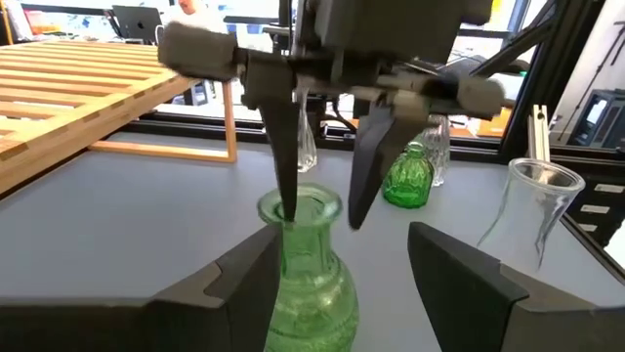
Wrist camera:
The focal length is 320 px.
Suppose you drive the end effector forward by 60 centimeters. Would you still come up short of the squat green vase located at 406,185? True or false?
false

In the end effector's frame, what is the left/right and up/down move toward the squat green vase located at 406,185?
right: 10.8 centimeters and down: 9.3 centimeters

